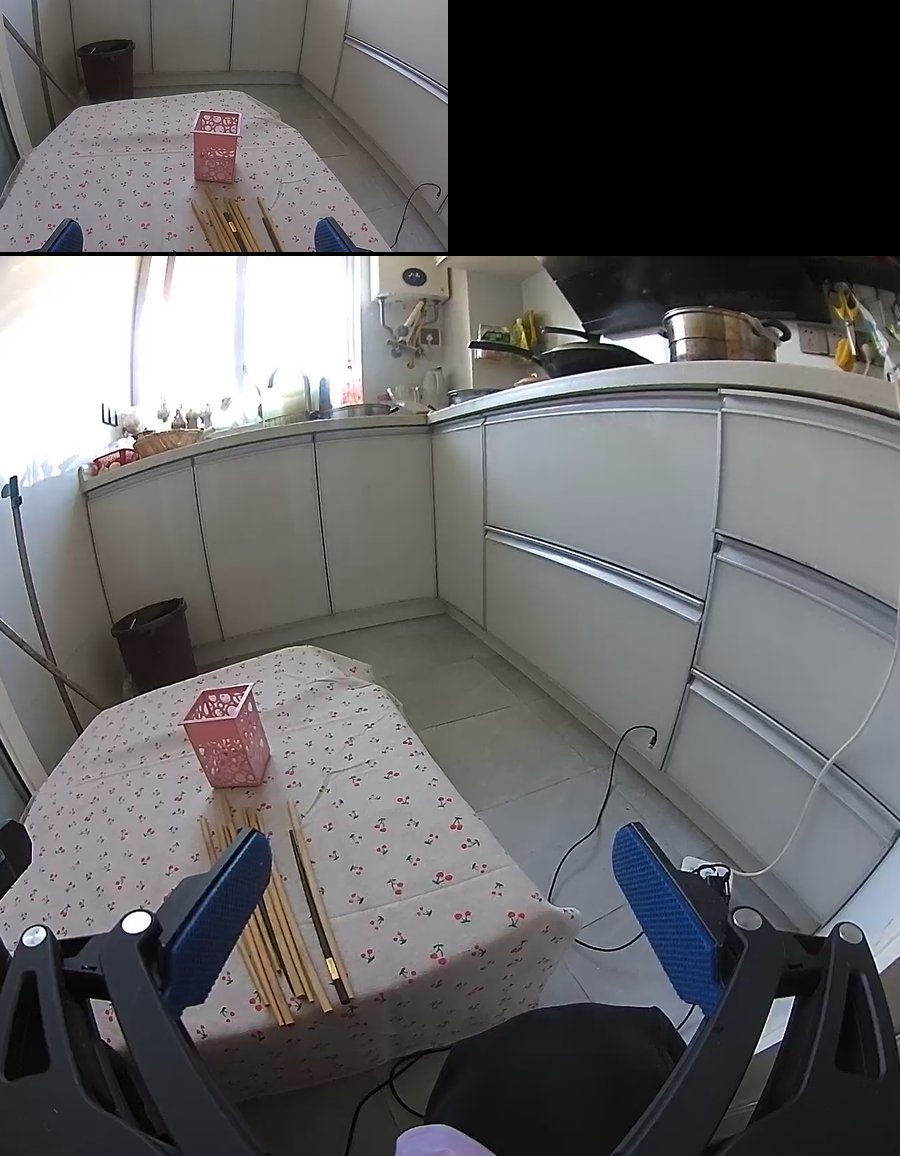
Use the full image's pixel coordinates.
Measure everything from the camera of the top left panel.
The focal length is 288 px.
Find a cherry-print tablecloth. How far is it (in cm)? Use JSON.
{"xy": [116, 211], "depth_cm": 42.9}
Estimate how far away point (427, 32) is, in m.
0.603
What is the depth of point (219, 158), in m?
0.465
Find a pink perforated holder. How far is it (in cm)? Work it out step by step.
Pixel: (216, 151)
Opposite edges: (211, 182), (218, 111)
Apparent size = √((218 - 211)² + (182 - 111)²) = 71 px
Real size ≈ 12.3 cm
Distance from the camera = focal length × real size / apparent size = 288 × 12.3 / 71 = 49.9 cm
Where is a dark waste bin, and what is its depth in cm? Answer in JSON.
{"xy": [106, 68], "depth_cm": 111.0}
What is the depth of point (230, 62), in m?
1.465
